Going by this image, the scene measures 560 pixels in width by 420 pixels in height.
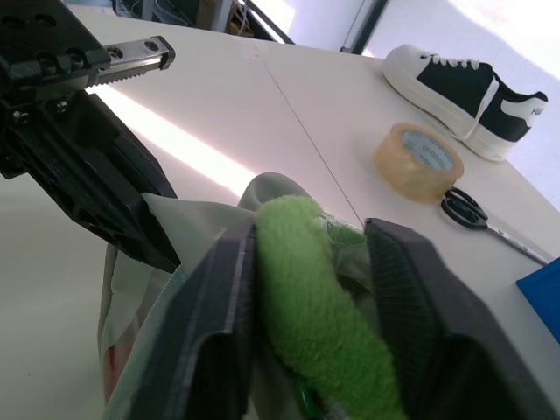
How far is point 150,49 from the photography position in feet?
0.450

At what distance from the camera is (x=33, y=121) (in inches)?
4.50

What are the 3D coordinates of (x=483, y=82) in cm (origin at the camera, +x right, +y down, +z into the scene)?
(33.0, -20.2, 54.2)

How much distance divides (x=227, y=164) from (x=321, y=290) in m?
0.295

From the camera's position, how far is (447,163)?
1.442 ft

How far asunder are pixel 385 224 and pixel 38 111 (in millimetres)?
115

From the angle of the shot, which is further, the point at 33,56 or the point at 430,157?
the point at 430,157

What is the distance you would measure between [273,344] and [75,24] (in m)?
0.121

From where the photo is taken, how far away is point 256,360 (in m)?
0.082

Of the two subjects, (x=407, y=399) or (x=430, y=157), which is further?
(x=430, y=157)

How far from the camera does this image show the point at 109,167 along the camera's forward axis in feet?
0.403

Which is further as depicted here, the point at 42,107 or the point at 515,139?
the point at 515,139

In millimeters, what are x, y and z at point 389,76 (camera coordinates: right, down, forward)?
(206, -241, 619)

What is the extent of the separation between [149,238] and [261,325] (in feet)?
0.189

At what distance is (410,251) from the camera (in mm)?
72

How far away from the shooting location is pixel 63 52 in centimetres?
10.9

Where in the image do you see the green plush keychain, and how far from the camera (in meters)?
[310, 288], 0.076 meters

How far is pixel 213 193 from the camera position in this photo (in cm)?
32.2
